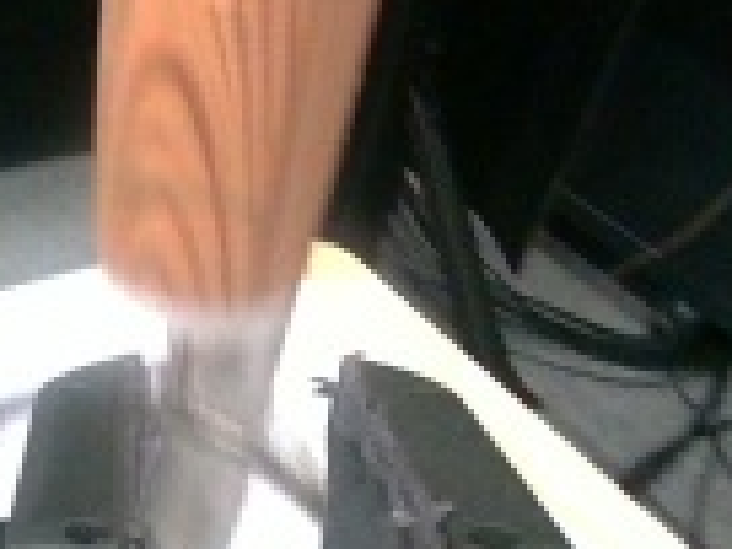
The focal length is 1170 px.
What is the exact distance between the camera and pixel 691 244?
1.663 meters

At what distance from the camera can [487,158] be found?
1688 millimetres

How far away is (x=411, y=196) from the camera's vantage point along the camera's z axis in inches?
64.57

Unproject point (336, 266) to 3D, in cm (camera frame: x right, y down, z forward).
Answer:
(-1.8, -0.3, 64.5)

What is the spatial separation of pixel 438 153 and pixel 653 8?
1.046 feet

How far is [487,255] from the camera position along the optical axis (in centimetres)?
172.2

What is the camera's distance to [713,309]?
5.573 ft

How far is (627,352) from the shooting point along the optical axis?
1.712 metres

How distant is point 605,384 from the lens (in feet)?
5.505

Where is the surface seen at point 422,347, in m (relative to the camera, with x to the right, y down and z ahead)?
(0.025, 0.037, 0.600)

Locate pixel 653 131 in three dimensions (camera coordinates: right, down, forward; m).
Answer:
(0.356, -0.177, 1.643)

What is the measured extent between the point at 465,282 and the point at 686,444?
37.9 cm

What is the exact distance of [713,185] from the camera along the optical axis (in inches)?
63.05

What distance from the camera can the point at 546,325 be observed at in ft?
5.594
